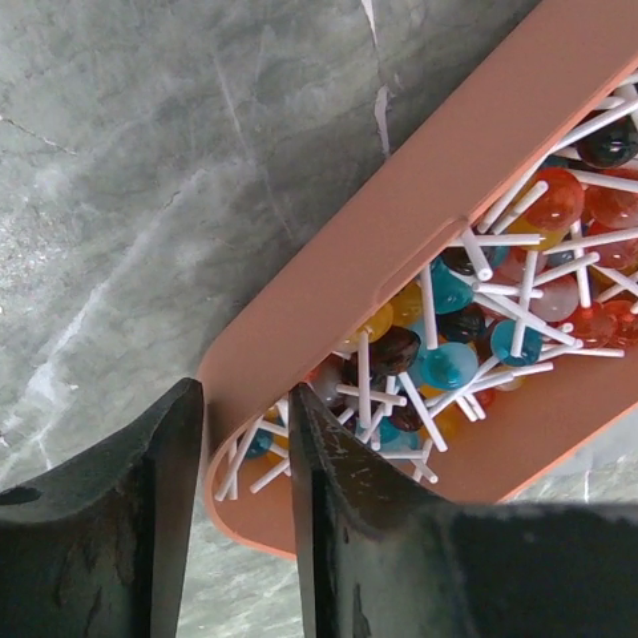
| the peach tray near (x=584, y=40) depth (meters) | 0.11 |
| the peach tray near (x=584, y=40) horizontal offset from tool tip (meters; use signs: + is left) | -0.07 |
